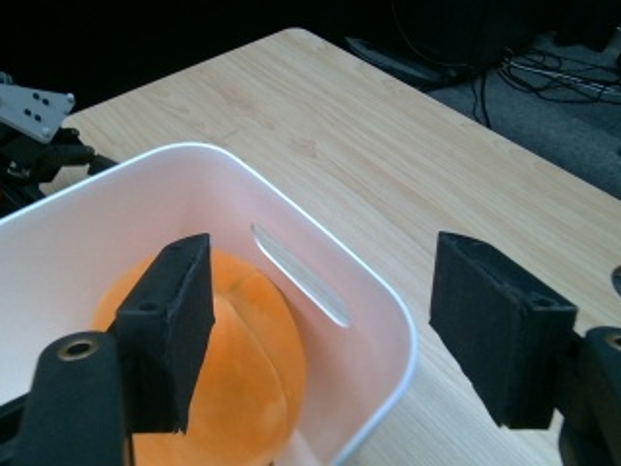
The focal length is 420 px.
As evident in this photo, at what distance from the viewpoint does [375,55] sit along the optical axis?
1.75 meters

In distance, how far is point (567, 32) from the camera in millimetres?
1902

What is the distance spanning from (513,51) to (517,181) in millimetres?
1666

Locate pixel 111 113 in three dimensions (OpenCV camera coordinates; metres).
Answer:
(-0.242, -0.145, 0.497)

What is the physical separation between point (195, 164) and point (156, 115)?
302 millimetres

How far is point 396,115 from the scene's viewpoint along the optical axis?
50.5cm

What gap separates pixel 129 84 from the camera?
4.798 ft

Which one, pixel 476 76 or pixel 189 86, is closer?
pixel 189 86

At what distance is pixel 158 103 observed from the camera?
1.680ft

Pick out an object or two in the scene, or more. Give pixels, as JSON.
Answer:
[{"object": "plush", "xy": [249, 369]}]

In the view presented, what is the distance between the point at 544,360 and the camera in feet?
0.24

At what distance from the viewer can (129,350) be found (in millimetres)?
66

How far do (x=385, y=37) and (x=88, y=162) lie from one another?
1.58 metres

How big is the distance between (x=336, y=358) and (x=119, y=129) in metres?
0.39

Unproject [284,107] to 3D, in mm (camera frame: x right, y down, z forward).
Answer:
(-32, -152, 511)

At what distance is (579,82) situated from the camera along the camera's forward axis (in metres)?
1.75

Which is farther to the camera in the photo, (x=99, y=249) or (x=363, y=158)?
(x=363, y=158)

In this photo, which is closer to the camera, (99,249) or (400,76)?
(99,249)
